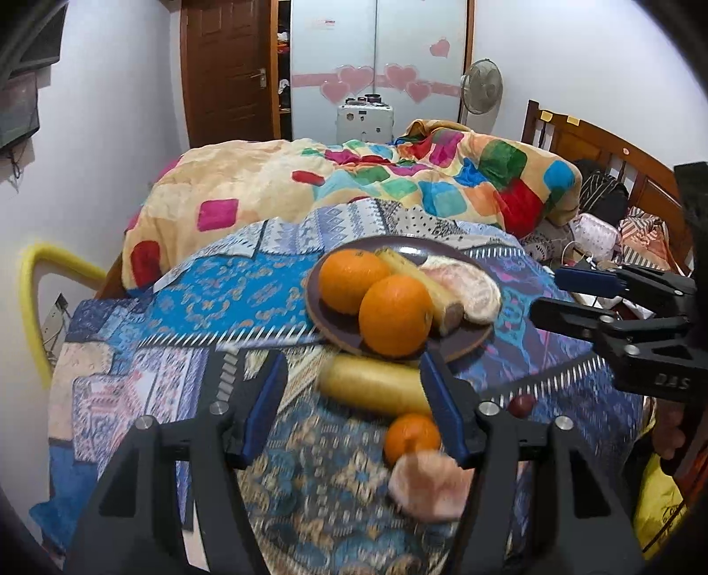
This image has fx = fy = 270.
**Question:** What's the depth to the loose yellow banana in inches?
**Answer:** 6.8

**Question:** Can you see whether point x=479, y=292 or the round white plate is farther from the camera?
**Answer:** Not in the image.

